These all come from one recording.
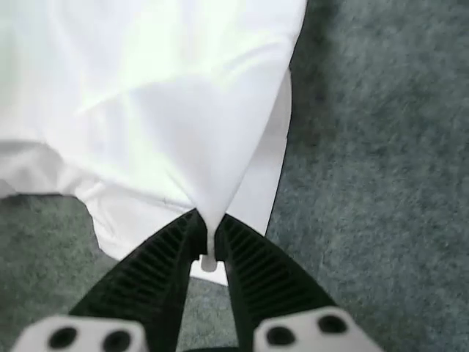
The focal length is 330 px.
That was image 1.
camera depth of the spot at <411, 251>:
218 mm
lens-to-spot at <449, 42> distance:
202 mm
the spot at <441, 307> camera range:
222 mm
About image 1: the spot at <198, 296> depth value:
226 mm
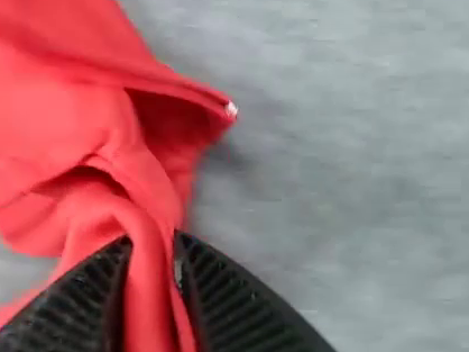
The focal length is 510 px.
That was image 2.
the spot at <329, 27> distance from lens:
243 mm
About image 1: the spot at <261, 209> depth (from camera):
217 mm
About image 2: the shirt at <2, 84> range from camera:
172 mm
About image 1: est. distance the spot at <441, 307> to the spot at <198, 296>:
163 mm
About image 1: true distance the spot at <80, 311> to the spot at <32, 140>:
161 mm
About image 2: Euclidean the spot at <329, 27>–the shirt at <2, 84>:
149 mm
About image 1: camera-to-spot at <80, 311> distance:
81 mm
